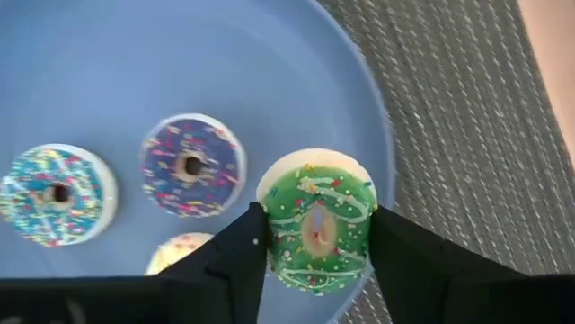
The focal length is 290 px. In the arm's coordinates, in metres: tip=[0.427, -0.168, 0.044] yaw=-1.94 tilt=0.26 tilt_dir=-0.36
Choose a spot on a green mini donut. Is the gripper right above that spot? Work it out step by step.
Green mini donut: pixel (318, 220)
Going straight down, the gripper lands at: (318, 216)
Error right in the image ~ -0.001 m
Error up in the image ~ 0.003 m
Image right, in the arm's axes = (cos(yaw), sin(yaw)) = (cos(-1.94), sin(-1.94)) = (-0.361, -0.933)
Image up, in the arm's axes = (-sin(yaw), cos(yaw)) = (0.933, -0.361)
Move = error right * image right + error up * image up = -0.001 * (-0.361, -0.933) + 0.003 * (0.933, -0.361) = (0.003, 0.000) m
Target = tip + move = (0.427, -0.168) + (0.003, 0.000) = (0.430, -0.168) m
Distance to move = sqrt(0.003**2 + 0.000**2) = 0.003 m
Lined up (within 0.02 m)? 0.003 < 0.02, so yes
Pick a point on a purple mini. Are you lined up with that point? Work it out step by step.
Purple mini: pixel (191, 166)
Going straight down, the gripper lands at: (318, 216)
Error right in the image ~ -0.053 m
Error up in the image ~ 0.016 m
Image right, in the arm's axes = (cos(yaw), sin(yaw)) = (cos(-1.94), sin(-1.94)) = (-0.361, -0.933)
Image up, in the arm's axes = (-sin(yaw), cos(yaw)) = (0.933, -0.361)
Move = error right * image right + error up * image up = -0.053 * (-0.361, -0.933) + 0.016 * (0.933, -0.361) = (0.034, 0.044) m
Target = tip + move = (0.427, -0.168) + (0.034, 0.044) = (0.461, -0.124) m
Distance to move = sqrt(0.034**2 + 0.044**2) = 0.056 m
Lined up (within 0.02 m)? 0.056 >= 0.02, so no
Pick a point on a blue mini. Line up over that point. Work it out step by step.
Blue mini: pixel (55, 194)
Going straight down, the gripper lands at: (318, 216)
Error right in the image ~ -0.116 m
Error up in the image ~ 0.003 m
Image right, in the arm's axes = (cos(yaw), sin(yaw)) = (cos(-1.94), sin(-1.94)) = (-0.361, -0.933)
Image up, in the arm's axes = (-sin(yaw), cos(yaw)) = (0.933, -0.361)
Move = error right * image right + error up * image up = -0.116 * (-0.361, -0.933) + 0.003 * (0.933, -0.361) = (0.045, 0.107) m
Target = tip + move = (0.427, -0.168) + (0.045, 0.107) = (0.472, -0.061) m
Distance to move = sqrt(0.045**2 + 0.107**2) = 0.116 m
Already lined up (within 0.02 m)? 0.116 >= 0.02, so no
